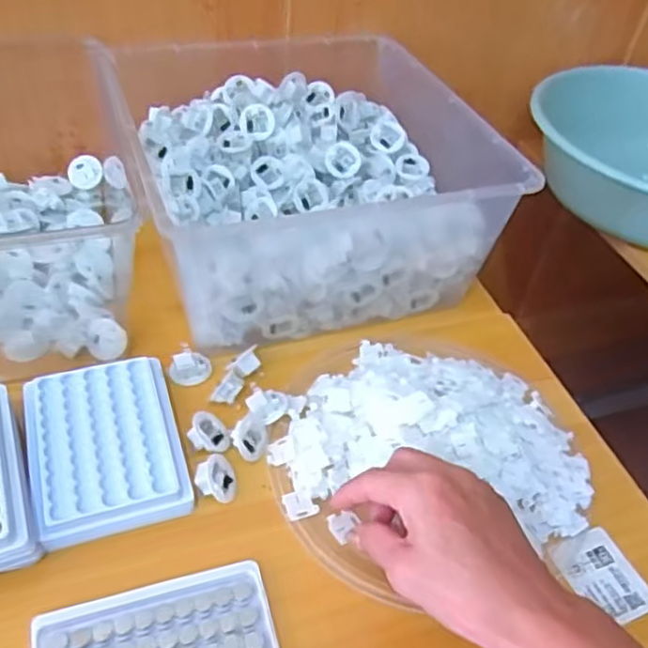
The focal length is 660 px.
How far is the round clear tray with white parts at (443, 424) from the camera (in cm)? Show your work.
Endpoints: (268, 466), (590, 466)
True size ≈ 23.5 cm
Size in pixels = 590 − 268 = 322 px
Depth = focal length × true size / size in pixels = 660 × 23.5 / 322 = 48.2 cm
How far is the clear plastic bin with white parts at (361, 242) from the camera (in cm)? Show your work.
Endpoints: (141, 179), (543, 179)
True size ≈ 36.9 cm
Size in pixels = 543 − 141 = 402 px
Depth = focal length × true size / size in pixels = 660 × 36.9 / 402 = 60.6 cm
